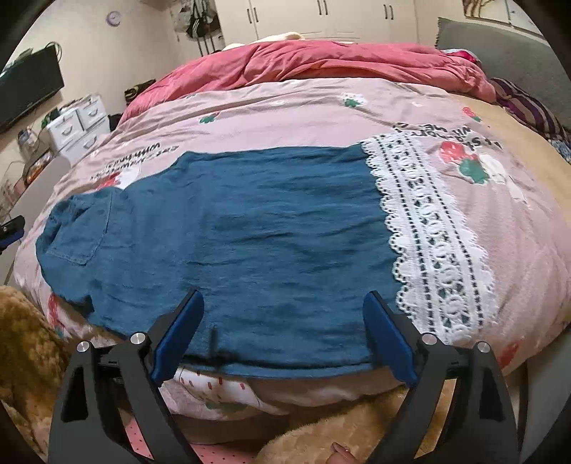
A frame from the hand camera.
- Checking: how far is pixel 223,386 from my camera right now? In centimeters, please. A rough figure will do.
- Approx. 12cm
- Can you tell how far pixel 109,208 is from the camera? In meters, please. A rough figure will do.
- Approx. 0.21m
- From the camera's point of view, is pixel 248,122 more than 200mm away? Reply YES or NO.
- YES
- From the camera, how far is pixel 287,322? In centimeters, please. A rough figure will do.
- Approx. 12cm
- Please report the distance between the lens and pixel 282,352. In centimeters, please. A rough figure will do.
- Approx. 11cm
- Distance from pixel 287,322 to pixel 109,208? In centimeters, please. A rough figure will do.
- Approx. 26cm
